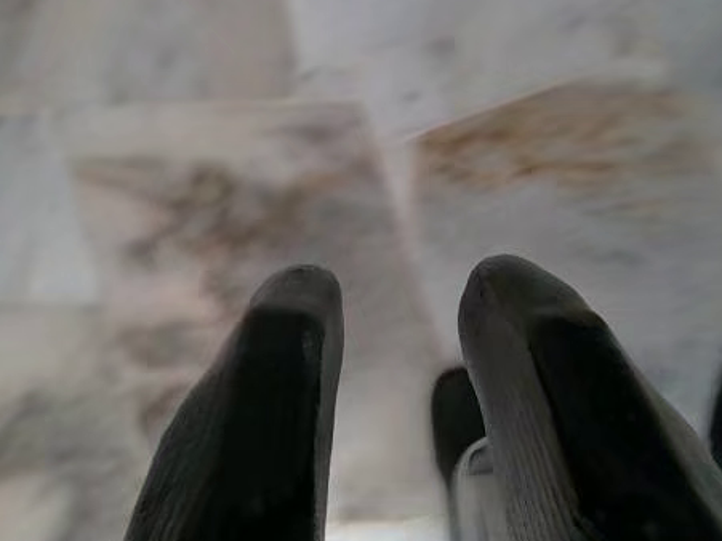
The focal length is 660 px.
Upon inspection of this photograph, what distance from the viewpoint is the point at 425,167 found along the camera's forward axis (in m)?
0.663

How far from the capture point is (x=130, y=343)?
67.5 centimetres

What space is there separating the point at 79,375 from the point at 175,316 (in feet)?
0.394

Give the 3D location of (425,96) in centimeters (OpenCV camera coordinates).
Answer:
(6.6, -18.1, 67.1)

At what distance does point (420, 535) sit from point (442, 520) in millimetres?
26

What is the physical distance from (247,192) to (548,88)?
332 millimetres

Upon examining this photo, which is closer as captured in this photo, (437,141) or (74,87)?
(437,141)

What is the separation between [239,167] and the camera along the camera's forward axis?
2.239ft

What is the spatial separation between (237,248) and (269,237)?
0.035 m

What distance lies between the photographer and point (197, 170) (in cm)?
69.1

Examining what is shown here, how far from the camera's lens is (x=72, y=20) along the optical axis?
79.0 centimetres

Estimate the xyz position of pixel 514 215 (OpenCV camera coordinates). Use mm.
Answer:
(155, -56, 655)

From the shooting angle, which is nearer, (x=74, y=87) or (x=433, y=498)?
(x=433, y=498)

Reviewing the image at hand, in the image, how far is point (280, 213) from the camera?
2.200 ft

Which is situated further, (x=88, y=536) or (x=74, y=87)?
(x=74, y=87)

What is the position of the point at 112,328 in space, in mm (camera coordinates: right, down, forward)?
(-260, 61, 679)

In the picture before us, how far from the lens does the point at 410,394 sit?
65.4cm

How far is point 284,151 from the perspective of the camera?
67.8 centimetres

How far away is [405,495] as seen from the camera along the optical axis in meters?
0.650

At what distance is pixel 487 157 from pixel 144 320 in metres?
0.392

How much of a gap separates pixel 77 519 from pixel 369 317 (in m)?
0.360
